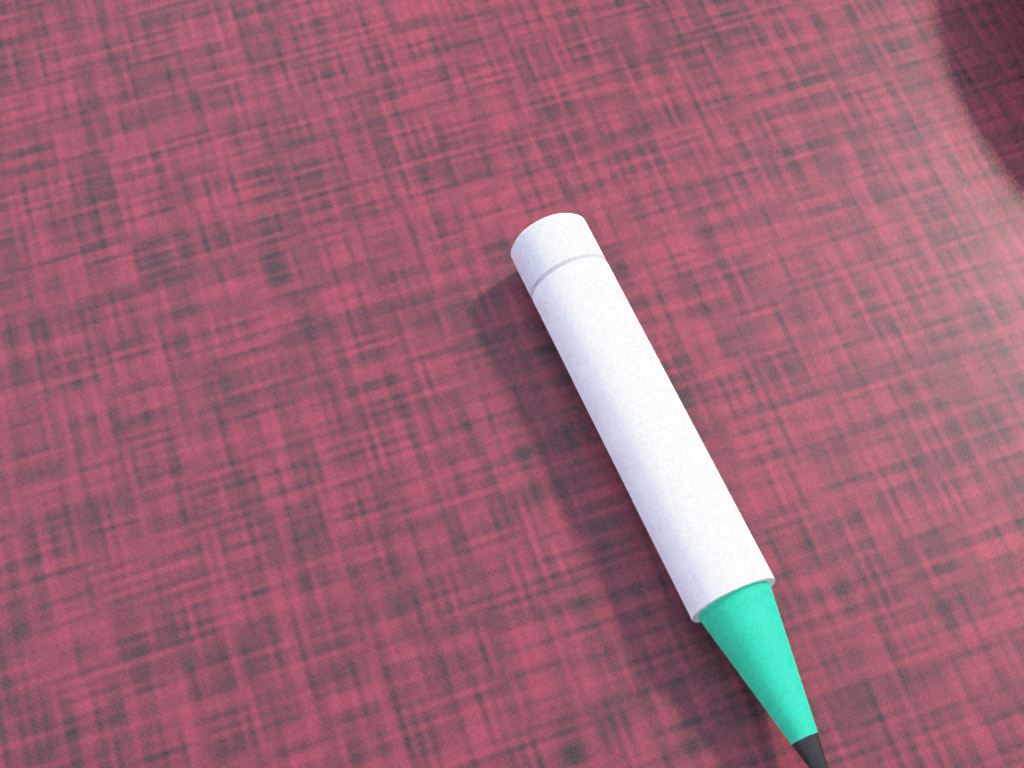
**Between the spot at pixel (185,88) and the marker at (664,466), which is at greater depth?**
The spot at pixel (185,88).

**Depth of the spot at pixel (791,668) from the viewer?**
0.253 m.

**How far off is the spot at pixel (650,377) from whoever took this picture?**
0.272 m.

